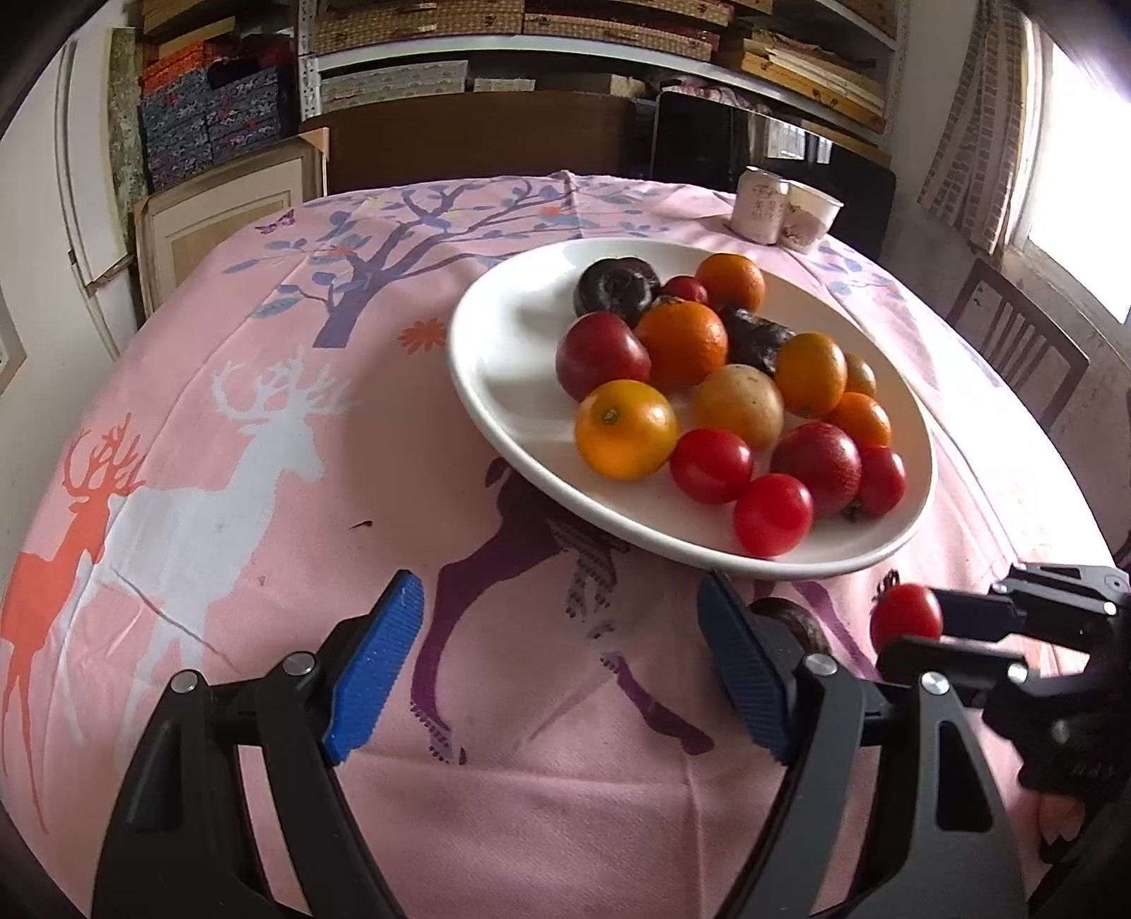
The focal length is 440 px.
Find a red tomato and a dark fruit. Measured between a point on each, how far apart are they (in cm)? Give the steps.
Red tomato: pixel (712, 461), depth ≈ 14.8 cm
Dark fruit: pixel (599, 352), depth ≈ 16.7 cm
Difference in the image plane ≈ 5.8 cm
Depth difference = 16.7 − 14.8 = 1.9 cm
Straight-line distance = √(difference in the image plane² + depth difference²) = √(5.8² + 1.9²) = 6.1 cm
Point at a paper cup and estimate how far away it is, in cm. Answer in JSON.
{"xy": [811, 212], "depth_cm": 39.4}
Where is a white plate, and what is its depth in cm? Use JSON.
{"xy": [512, 317], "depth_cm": 21.9}
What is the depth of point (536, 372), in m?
0.205
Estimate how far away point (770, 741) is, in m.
0.062
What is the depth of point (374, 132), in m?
0.803
